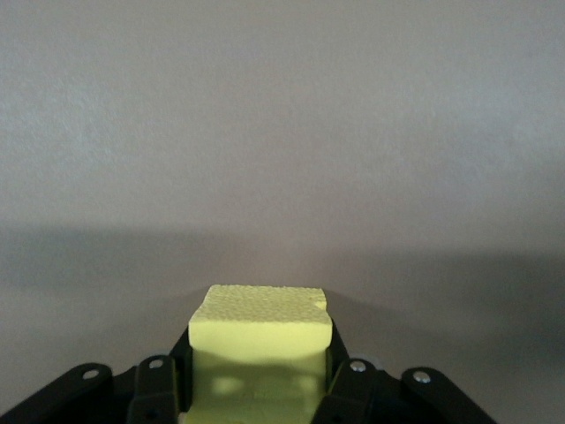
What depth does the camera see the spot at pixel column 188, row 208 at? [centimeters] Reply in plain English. From the viewpoint of this photo, the spot at pixel column 188, row 208 is 17.9 cm away.
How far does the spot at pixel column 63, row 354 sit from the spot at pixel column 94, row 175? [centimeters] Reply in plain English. Going straight from the spot at pixel column 94, row 175 to the spot at pixel column 63, row 354 covers 9.8 cm.
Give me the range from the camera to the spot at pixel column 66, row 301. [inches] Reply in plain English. Measured from the camera, the spot at pixel column 66, row 301 is 7.1 in away.
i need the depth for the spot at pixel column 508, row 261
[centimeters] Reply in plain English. The range from the camera to the spot at pixel column 508, row 261 is 18.3 cm.
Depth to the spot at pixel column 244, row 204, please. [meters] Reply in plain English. From the viewpoint of this photo, the spot at pixel column 244, row 204 is 0.179 m away.
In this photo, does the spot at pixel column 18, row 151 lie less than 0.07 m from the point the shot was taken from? No
